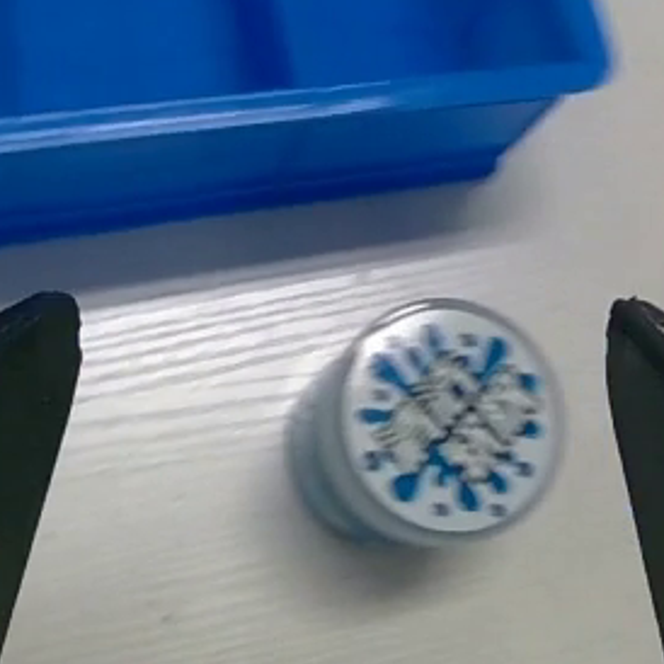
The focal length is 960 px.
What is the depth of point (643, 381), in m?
0.13
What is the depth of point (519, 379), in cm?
25.6
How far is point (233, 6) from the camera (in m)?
0.35
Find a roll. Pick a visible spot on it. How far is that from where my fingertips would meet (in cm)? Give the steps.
Where the fingertips would meet: at (337, 317), depth ~ 14.9 cm
Roll: at (437, 422), depth ~ 24.5 cm
Forward = object depth - fingertip depth = 24.5 - 14.9 = 9.6 cm
Right of the fingertips ~ 2.2 cm
Down from the fingertips ~ 3.8 cm
Straight-line distance = sqrt(forward**2 + right**2 + down**2) = sqrt(9.6**2 + 2.2**2 + 3.8**2) = 10.6 cm
